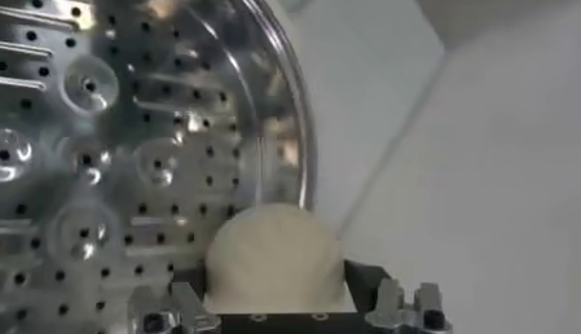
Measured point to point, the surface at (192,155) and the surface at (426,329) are 23cm apart.
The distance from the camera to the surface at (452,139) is 60cm.
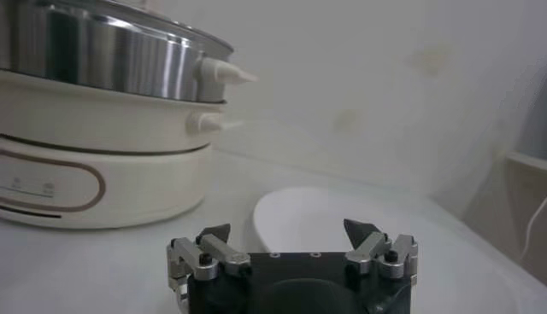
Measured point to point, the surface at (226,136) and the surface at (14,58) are 49cm apart.
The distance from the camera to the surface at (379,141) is 70cm.
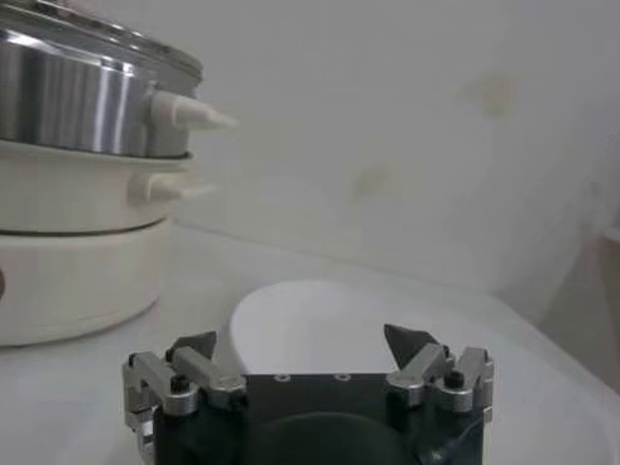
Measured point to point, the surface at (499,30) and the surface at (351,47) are 23cm apart.
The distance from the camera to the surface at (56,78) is 25cm.
